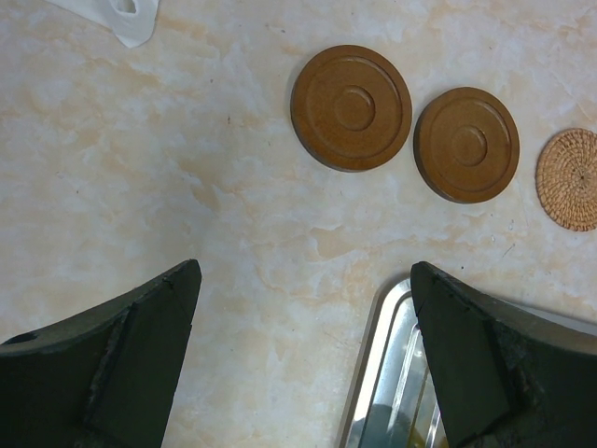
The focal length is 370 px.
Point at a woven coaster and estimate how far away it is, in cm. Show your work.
Pixel: (566, 167)
Edges: (566, 130), (566, 228)
Size in pixels = 228 - 130 = 98 px
Real size ≈ 10.2 cm
Depth = focal length * real size / size in pixels = 370 * 10.2 / 98 = 38.5 cm
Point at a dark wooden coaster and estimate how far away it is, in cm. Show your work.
Pixel: (351, 107)
Edges: (306, 64), (395, 153)
Size in pixels = sqrt((395 - 306)^2 + (153 - 64)^2) = 126 px
Real size ≈ 10.8 cm
Depth = focal length * real size / size in pixels = 370 * 10.8 / 126 = 31.7 cm
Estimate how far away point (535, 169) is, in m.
0.369
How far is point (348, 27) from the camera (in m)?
0.326
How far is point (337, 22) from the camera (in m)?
0.324
